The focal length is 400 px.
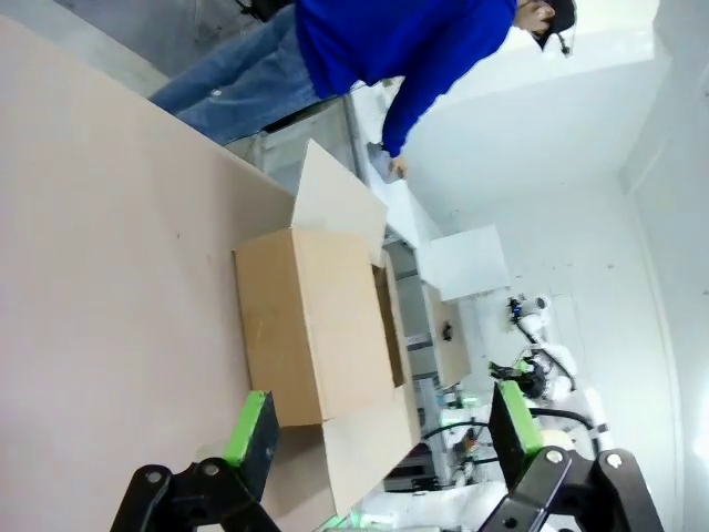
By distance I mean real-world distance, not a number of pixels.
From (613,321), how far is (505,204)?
1.40 m

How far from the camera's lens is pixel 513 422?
0.352 ft

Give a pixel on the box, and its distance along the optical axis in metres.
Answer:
(315, 331), 0.485 metres

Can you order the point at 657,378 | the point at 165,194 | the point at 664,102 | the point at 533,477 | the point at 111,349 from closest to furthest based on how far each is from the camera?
the point at 533,477
the point at 111,349
the point at 165,194
the point at 664,102
the point at 657,378

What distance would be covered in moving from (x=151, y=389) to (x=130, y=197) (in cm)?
20.8

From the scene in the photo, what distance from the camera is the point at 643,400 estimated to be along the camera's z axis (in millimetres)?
2665

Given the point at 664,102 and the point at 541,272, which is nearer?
the point at 664,102

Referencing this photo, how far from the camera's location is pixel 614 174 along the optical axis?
9.794ft

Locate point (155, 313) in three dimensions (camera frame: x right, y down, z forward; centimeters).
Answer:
(-21.3, 4.4, 39.3)

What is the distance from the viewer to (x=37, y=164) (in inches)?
11.11

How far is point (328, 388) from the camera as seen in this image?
0.47 meters

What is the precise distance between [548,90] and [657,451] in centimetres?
307.9

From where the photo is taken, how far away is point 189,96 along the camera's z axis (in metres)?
1.26

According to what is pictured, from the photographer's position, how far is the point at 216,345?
1.546 feet

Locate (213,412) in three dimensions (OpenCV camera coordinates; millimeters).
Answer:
(-165, 164, 430)

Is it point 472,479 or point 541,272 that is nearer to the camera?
point 472,479

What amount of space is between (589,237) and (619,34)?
186.0cm

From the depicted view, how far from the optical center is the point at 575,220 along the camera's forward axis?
3.10 metres
